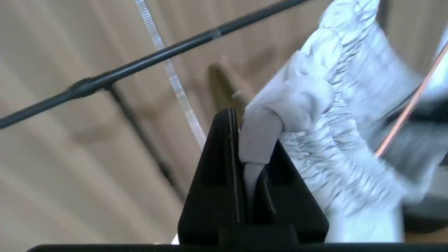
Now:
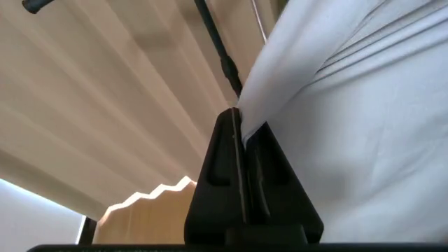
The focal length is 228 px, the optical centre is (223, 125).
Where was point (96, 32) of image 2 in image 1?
[27, 138]
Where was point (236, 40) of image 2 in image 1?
[169, 135]
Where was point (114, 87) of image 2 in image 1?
[42, 185]
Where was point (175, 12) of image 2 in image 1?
[111, 117]
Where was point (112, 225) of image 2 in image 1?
out of view
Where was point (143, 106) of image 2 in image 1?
[76, 199]
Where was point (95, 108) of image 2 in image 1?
[16, 209]
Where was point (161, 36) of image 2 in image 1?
[97, 137]
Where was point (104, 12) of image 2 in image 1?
[38, 121]
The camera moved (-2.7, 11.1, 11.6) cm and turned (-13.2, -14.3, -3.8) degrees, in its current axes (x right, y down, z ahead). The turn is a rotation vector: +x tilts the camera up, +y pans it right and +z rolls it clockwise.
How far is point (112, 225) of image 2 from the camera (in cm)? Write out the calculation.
Same point in image 1: out of view, so can't triangulate
Depth ~ 142.4 cm
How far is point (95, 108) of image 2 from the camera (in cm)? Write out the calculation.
Same point in image 1: (16, 209)
Lens distortion: too large to triangulate
Depth ~ 85.3 cm
